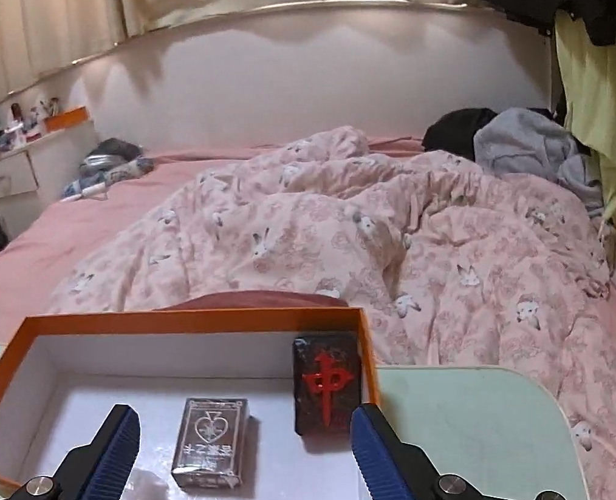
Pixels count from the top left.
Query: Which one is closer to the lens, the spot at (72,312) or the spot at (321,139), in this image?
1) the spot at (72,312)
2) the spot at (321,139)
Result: 1
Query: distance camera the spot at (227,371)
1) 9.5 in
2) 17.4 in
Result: 1
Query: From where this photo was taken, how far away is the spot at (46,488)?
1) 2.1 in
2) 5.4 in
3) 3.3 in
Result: 1
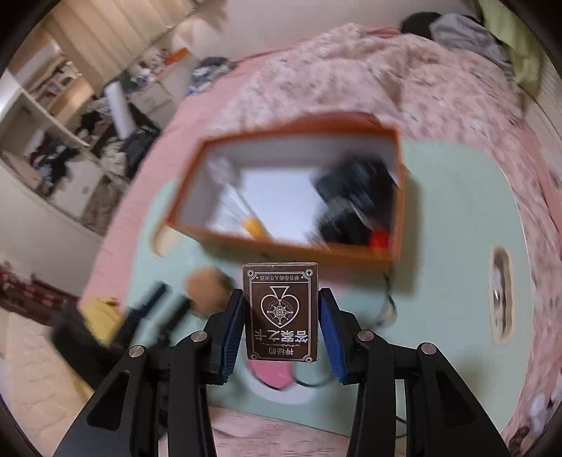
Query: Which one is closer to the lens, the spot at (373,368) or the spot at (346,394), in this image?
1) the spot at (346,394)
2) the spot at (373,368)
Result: 2
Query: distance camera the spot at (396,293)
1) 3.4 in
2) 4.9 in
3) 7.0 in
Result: 3
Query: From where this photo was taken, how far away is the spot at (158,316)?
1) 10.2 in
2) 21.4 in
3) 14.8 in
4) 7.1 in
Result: 1
